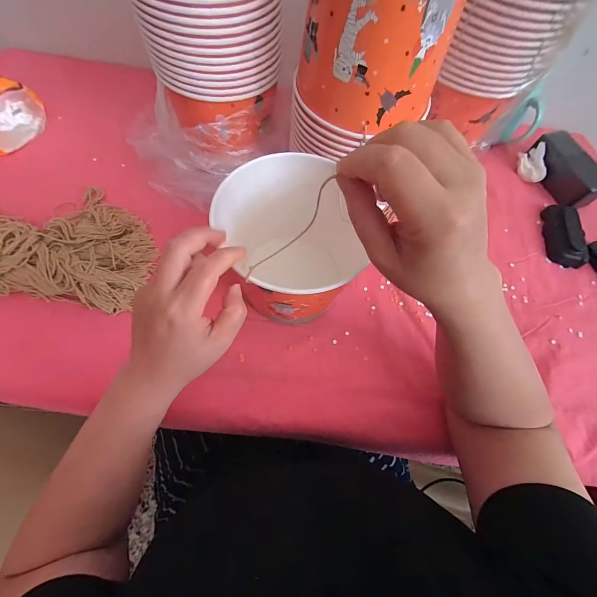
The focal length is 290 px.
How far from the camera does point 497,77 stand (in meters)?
0.369

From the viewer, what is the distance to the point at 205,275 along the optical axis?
0.214 meters

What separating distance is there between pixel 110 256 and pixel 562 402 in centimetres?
58.9

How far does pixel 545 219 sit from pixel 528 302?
0.161 m

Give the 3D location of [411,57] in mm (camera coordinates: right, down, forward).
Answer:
(98, -210, 255)

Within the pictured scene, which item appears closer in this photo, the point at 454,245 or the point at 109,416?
the point at 454,245

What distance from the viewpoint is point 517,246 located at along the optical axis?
448 mm

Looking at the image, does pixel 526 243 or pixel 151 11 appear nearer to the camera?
pixel 151 11

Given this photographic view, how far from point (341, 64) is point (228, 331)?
0.260 meters

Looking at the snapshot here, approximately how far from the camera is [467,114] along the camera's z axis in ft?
1.362

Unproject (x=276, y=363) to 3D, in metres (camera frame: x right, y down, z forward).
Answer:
(-0.027, 0.080, 0.363)

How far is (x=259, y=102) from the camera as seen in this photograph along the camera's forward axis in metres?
0.377

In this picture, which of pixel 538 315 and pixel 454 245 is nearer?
pixel 454 245

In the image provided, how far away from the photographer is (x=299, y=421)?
33.8 centimetres

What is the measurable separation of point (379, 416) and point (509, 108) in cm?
46.8

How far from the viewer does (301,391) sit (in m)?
0.350

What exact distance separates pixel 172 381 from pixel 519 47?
51.7 centimetres

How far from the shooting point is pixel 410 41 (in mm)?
246

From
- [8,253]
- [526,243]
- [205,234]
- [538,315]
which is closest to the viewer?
[205,234]

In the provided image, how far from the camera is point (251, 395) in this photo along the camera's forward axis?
0.345 m

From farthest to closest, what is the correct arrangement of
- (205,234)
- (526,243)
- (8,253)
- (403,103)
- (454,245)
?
(526,243), (8,253), (403,103), (205,234), (454,245)

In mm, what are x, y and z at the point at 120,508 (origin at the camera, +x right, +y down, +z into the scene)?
(-162, 192, 267)

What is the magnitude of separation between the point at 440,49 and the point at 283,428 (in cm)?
40.9
